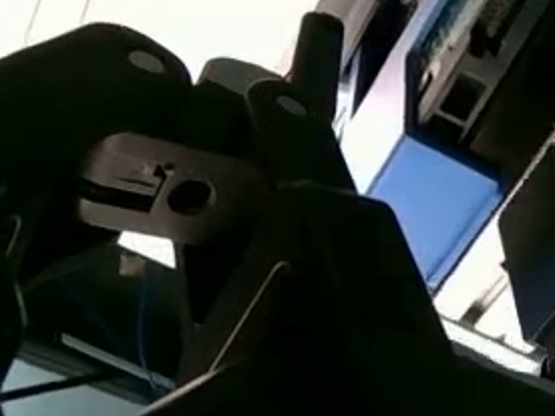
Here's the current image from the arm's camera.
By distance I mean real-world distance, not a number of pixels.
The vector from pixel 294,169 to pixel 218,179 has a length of 0.010 metres.
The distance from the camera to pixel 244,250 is 0.112 metres.
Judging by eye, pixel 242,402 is 0.075 metres from the camera.
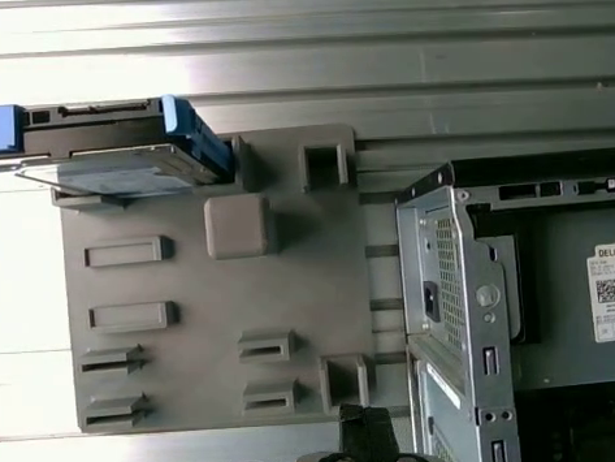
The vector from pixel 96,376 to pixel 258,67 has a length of 0.255 metres.
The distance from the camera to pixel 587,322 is 0.220 metres.
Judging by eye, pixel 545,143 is 0.378 metres from the camera.
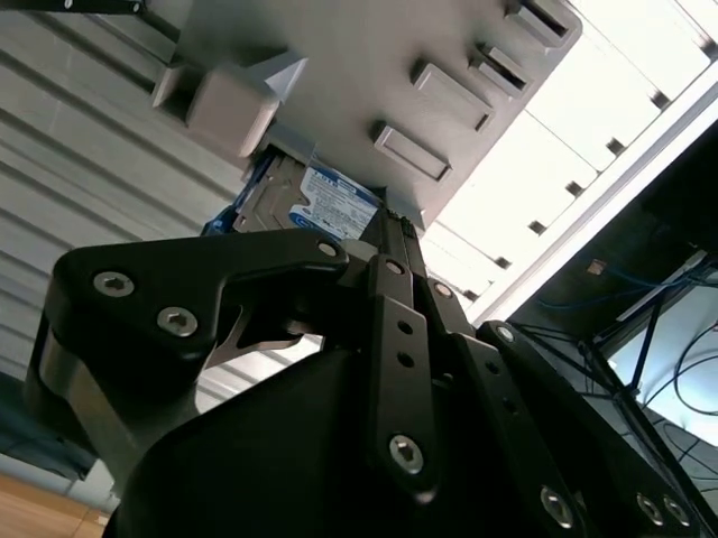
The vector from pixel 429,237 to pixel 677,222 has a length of 1.076 metres.
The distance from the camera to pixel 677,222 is 1.121 metres.
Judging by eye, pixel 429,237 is 0.362 metres from the camera.
